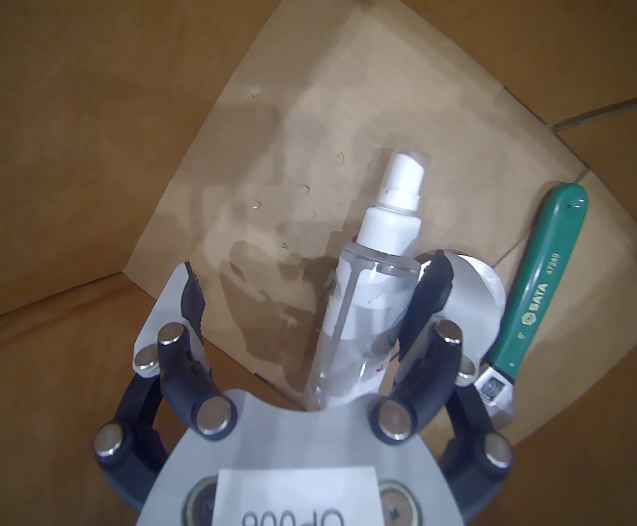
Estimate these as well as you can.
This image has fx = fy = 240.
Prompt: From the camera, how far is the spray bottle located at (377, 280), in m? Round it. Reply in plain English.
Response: In this image, the depth of the spray bottle located at (377, 280) is roughly 0.10 meters.

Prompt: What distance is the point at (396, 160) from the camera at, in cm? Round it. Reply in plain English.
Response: The range from the camera to the point at (396, 160) is 10 centimeters.

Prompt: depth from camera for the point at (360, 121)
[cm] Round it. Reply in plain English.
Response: From the viewpoint of this photo, the point at (360, 121) is 12 centimeters away.

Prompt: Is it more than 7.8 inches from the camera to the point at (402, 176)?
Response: no

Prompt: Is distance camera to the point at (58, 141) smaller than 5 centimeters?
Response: no

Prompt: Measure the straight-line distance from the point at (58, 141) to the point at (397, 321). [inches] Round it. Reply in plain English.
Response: The point at (58, 141) and the point at (397, 321) sit about 6 inches from each other.

